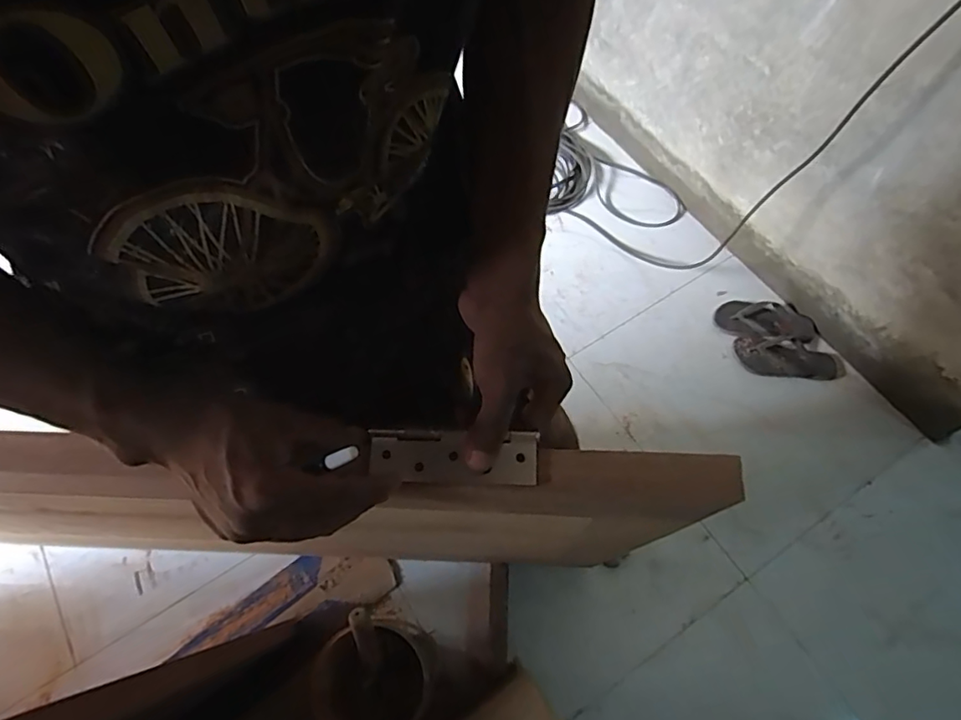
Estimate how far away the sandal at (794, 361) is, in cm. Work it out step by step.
Edge pixels: (735, 354), (838, 363)
Actual span: about 24.5 cm
Span in pixels = sqrt((838 - 735)^2 + (363 - 354)^2) = 103 px
Focal length: about 560 px
Distance = focal length * actual span / span in pixels = 560 * 24.5 / 103 = 133.2 cm
